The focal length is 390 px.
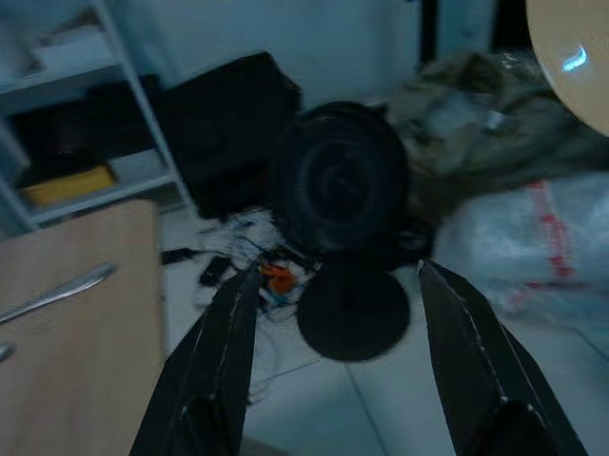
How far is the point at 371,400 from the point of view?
2.988ft

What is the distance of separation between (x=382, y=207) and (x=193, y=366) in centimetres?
79.1

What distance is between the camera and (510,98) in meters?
1.030

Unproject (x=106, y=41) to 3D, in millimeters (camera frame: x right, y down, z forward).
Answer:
(-608, -564, 1169)

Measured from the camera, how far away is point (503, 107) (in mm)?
1017

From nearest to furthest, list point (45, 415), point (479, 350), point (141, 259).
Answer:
1. point (479, 350)
2. point (45, 415)
3. point (141, 259)

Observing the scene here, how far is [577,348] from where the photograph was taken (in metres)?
0.919

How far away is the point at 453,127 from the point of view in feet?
3.346

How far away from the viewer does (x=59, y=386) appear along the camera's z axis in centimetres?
24.7

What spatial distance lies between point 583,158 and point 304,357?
85.3 cm

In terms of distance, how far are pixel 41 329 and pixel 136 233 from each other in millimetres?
107

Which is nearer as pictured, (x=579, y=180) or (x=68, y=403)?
(x=68, y=403)

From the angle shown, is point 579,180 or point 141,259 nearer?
point 141,259

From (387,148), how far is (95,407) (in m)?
0.721

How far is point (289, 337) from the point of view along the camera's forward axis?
1069 mm

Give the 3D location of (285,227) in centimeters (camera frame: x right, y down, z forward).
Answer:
(-4.4, -0.1, 79.4)

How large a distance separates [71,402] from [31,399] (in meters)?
0.029

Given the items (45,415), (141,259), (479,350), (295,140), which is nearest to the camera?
(479,350)

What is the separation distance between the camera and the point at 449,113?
1.060 m

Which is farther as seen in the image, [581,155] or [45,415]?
[581,155]

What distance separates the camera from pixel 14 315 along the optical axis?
0.301 m

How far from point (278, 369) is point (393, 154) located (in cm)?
61.0

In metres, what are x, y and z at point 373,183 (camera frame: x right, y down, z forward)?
(0.141, -0.095, 0.836)
